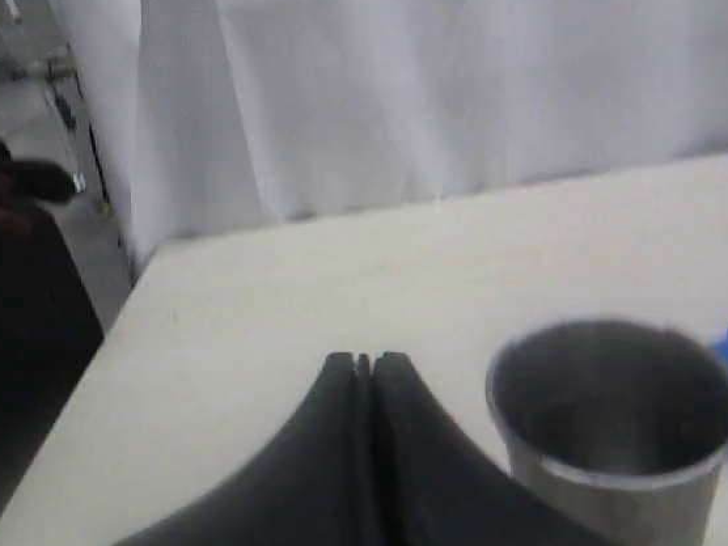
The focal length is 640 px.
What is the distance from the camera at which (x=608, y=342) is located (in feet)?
0.910

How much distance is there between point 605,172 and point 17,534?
1.978 ft

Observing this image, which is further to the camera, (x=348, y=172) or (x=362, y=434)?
(x=348, y=172)

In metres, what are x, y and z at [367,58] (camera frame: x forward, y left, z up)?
(0.622, -0.003, 0.208)

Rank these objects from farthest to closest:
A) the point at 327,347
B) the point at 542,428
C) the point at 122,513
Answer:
the point at 327,347
the point at 122,513
the point at 542,428

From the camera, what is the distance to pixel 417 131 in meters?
0.659

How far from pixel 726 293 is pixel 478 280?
18.1cm

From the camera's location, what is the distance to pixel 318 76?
2.067 feet

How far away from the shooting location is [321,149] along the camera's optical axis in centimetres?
66.7

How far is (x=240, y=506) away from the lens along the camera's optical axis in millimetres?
66

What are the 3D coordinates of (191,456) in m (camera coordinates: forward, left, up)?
(0.420, 0.110, -0.117)

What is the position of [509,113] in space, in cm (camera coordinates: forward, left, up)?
(65.1, -14.9, 16.3)

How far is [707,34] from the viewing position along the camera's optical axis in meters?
0.615

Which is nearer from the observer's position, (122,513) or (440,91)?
(122,513)

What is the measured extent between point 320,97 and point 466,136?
0.155m

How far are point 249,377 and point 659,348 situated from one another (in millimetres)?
302

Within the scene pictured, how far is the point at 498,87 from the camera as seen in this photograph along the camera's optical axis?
0.637 m

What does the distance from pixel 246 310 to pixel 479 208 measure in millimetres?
260

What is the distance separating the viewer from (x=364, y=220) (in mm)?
685

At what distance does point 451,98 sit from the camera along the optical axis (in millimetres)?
643

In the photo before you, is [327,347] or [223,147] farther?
[223,147]

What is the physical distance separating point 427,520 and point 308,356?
43.1 centimetres

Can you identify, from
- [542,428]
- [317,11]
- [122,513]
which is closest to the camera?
[542,428]
